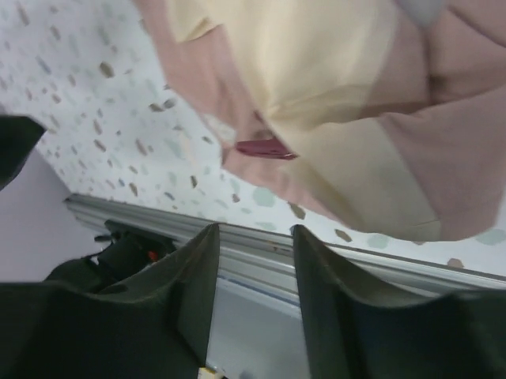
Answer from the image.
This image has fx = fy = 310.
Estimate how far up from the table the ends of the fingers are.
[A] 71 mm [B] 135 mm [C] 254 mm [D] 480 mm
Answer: [A]
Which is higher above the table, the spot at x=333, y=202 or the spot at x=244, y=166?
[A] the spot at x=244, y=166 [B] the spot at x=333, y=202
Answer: [B]
